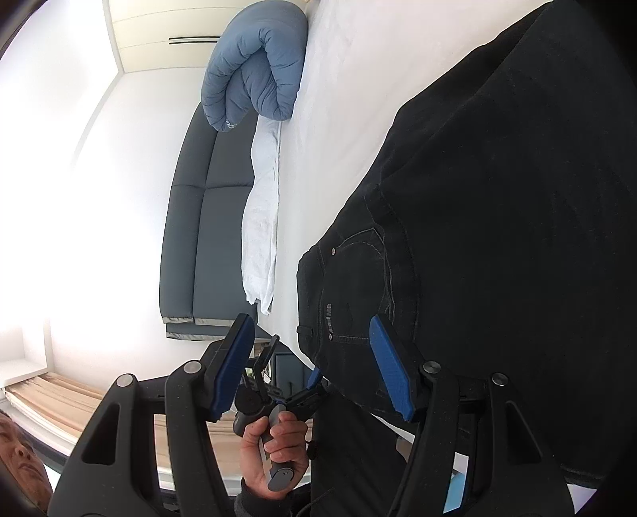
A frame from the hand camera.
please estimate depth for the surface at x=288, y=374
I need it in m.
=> 1.379
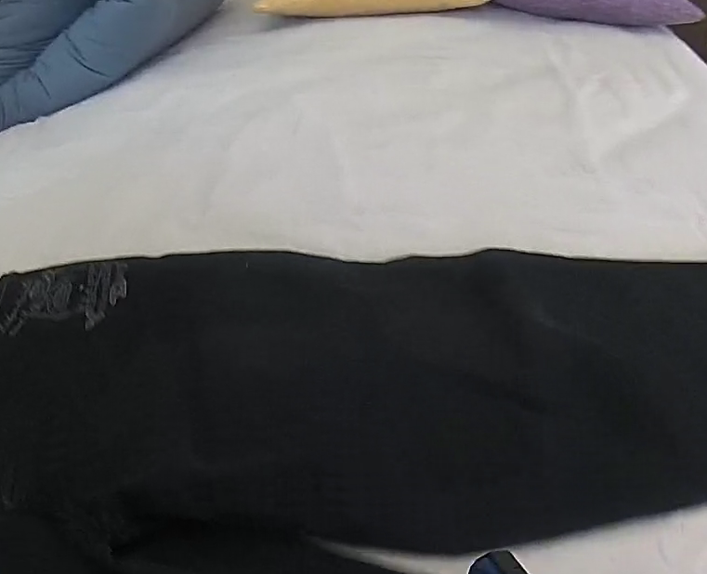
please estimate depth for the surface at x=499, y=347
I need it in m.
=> 0.398
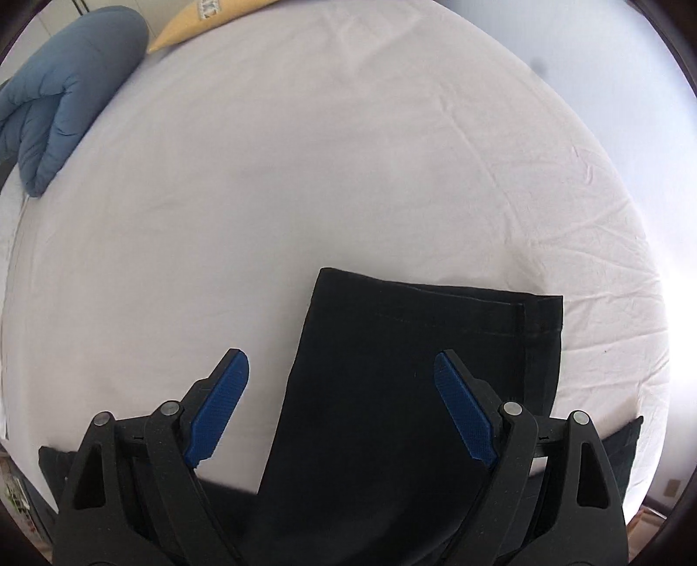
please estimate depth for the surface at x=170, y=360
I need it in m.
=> 0.238
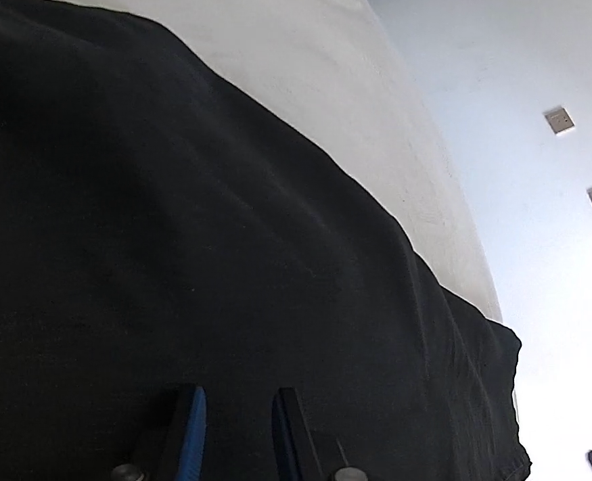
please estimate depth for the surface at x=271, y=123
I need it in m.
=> 0.184
